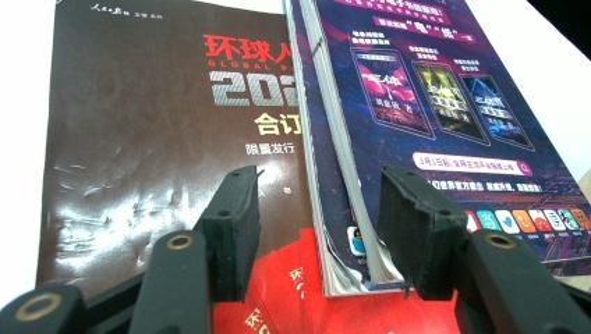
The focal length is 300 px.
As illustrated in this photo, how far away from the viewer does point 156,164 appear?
0.128 meters

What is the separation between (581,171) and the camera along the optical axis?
0.246 m

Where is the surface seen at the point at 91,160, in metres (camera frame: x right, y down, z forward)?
(-0.081, -0.003, 0.119)

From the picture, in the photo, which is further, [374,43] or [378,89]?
[374,43]

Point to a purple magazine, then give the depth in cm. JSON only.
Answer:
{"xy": [434, 91], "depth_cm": 19.7}

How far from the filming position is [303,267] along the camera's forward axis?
12.8 centimetres

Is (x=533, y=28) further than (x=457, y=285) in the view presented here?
Yes

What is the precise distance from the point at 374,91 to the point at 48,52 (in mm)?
163

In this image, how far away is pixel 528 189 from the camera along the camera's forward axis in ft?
0.592

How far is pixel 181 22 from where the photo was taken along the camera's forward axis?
0.565ft

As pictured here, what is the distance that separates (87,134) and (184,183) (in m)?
0.044

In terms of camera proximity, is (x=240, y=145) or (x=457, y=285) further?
(x=240, y=145)

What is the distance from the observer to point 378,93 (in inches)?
6.89

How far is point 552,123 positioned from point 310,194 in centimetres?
26.1

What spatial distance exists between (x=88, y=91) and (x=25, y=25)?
1.86 inches

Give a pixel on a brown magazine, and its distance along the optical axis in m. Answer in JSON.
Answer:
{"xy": [141, 125], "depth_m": 0.134}

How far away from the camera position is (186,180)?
129mm

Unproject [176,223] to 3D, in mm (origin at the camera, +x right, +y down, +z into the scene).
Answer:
(-47, 22, 120)

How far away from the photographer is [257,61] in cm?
17.8
